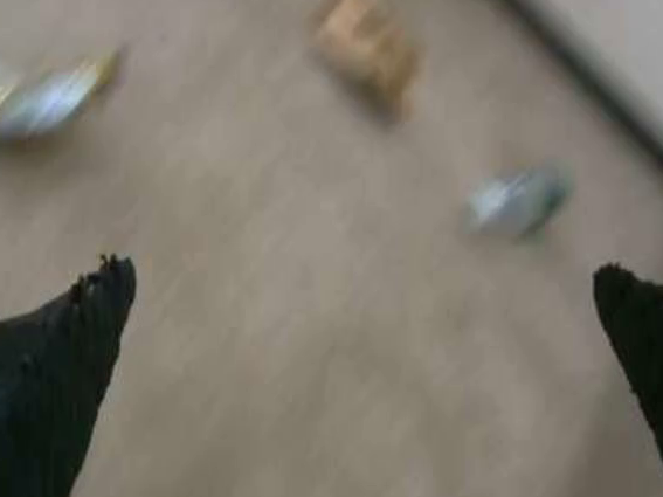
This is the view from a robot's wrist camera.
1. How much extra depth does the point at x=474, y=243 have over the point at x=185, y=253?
around 24.3 cm
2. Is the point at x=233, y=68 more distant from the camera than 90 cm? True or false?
false
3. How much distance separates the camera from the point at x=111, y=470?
around 33.4 cm
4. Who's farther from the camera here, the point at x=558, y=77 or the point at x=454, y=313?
the point at x=558, y=77
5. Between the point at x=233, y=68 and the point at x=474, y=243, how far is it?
around 32.7 cm
